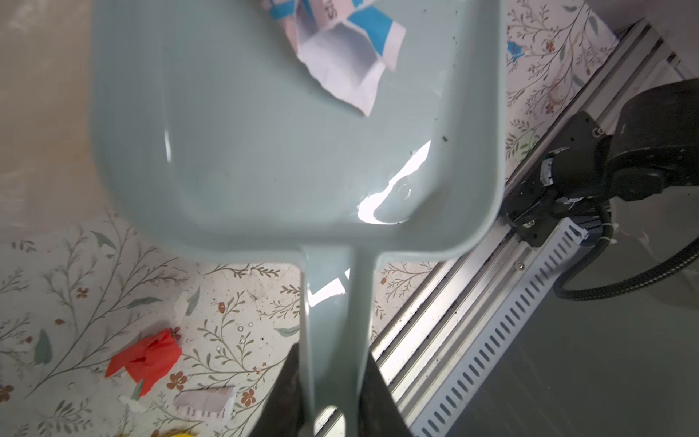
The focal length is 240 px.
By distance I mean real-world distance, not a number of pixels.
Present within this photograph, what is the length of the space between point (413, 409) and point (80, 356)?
37.1cm

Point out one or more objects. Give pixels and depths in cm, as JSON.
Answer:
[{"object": "red scrap", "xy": [146, 361], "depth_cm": 24.5}]

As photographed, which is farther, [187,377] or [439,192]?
[187,377]

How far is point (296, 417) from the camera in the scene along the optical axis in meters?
0.07

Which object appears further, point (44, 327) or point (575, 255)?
point (575, 255)

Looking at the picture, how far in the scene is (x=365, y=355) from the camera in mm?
72

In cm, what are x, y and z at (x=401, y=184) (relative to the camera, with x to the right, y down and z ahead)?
(2.7, -1.2, 9.3)

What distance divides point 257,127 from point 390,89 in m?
0.05

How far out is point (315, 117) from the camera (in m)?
0.08

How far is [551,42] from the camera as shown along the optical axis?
369 mm

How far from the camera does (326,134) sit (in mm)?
85

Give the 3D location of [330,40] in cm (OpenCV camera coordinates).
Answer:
(0.0, -5.3, 7.8)

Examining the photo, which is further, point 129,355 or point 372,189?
point 129,355

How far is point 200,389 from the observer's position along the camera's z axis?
0.27 m

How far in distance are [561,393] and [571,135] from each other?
32.6cm

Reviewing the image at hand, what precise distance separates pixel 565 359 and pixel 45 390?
606mm

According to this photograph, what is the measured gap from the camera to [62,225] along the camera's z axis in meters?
0.27

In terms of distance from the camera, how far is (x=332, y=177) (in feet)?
0.28
